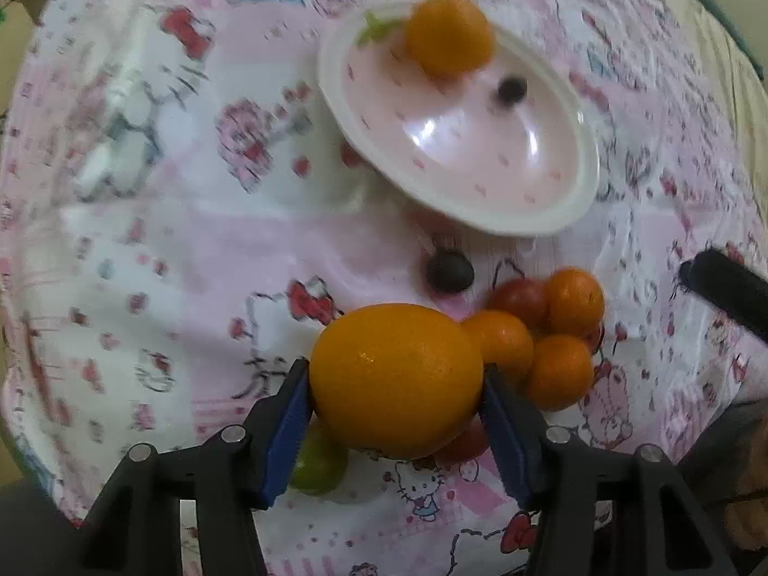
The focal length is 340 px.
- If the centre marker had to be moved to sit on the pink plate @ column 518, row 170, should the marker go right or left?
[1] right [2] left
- [1] right
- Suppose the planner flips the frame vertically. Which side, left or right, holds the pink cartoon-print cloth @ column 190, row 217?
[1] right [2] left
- [2] left
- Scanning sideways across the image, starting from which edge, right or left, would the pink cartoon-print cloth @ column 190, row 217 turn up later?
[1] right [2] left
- [1] right
